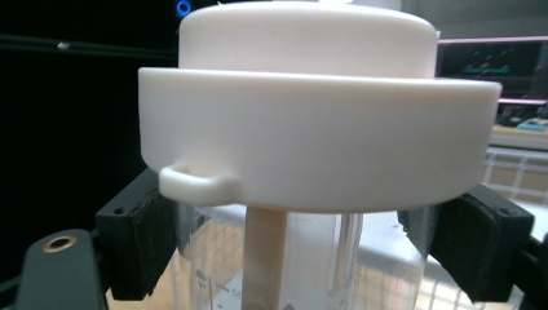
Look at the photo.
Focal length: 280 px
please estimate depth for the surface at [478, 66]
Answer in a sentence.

Looking through the camera, the surface at [478, 66] is about 1.60 m away.

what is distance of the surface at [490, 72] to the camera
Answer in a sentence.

Seen from the camera, the surface at [490, 72] lies at a depth of 1.57 m.

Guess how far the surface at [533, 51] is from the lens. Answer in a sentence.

The scene depth at the surface at [533, 51] is 1.46 m.

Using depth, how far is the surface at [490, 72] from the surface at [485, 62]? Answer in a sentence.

The straight-line distance between the surface at [490, 72] and the surface at [485, 62] is 0.07 m.

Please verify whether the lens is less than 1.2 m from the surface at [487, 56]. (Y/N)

N.

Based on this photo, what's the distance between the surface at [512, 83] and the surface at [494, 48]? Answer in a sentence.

The straight-line distance between the surface at [512, 83] and the surface at [494, 48] is 0.22 m.

